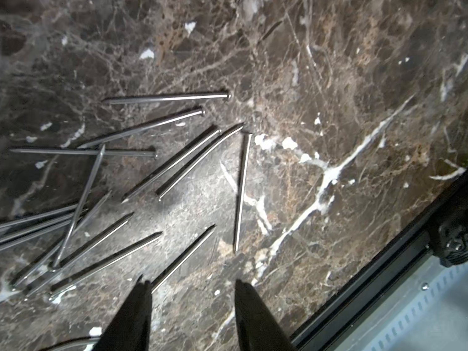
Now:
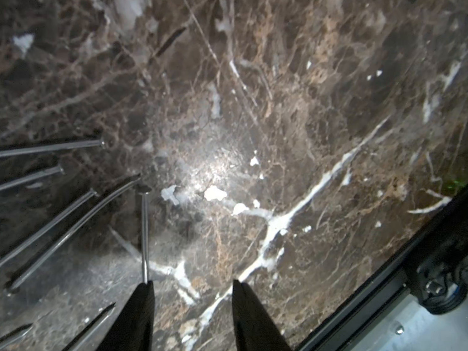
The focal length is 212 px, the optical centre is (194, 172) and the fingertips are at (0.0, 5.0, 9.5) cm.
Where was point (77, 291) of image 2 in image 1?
[193, 210]
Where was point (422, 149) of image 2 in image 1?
[440, 123]
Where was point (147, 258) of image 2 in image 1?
[242, 190]
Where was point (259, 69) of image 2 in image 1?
[325, 52]
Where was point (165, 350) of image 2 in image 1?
[244, 272]
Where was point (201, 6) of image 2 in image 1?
[292, 7]
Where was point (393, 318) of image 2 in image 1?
[418, 277]
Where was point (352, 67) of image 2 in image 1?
[388, 54]
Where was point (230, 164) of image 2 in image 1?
[301, 121]
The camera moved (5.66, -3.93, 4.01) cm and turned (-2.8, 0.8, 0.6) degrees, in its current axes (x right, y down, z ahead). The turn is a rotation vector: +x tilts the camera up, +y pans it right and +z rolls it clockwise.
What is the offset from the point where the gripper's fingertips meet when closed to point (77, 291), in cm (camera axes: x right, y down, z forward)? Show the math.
Match in image 1: (193, 210)
Lens distortion: small
Corrected for the turn = (193, 210) rotated by (2.8, -0.8, -0.6) degrees = (190, 199)
Parallax in x = 190 - 77 = 113 px
Pixels from centre = 190 - 194 = -4 px
Depth = (focal length × move right - pixels from centre × move ahead) / parallax = (212 × 5.66 - (-4) × 4.01) / 113 = (1199.92 - (-16.04)) / 113 = 1215.96 / 113 = 10.8 cm
Right of the camera ≈ -6.0 cm
Down from the camera ≈ 5.7 cm
Offset = (right, down, depth) - fingertips = (-6.0, 5.7, 10.8) - (0.0, 5.0, 9.5) = (-6.0, 0.7, 1.3) cm
Would the fingertips close on that exact spot? no
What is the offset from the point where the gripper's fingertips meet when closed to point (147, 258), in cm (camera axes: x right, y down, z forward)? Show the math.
Match in image 1: (242, 190)
Lens distortion: small
Corrected for the turn = (242, 190) rotated by (2.8, -0.8, -0.6) degrees = (239, 179)
Parallax in x = 239 - 147 = 92 px
Pixels from centre = 239 - 194 = 45 px
Depth = (focal length × move right - pixels from centre × move ahead) / parallax = (212 × 5.66 - 45 × 4.01) / 92 = (1199.92 - 180.45) / 92 = 1019.47 / 92 = 11.1 cm
Right of the camera ≈ -2.5 cm
Down from the camera ≈ 4.2 cm
Offset = (right, down, depth) - fingertips = (-2.5, 4.2, 11.1) - (0.0, 5.0, 9.5) = (-2.5, -0.8, 1.6) cm
Would the fingertips close on that exact spot? no
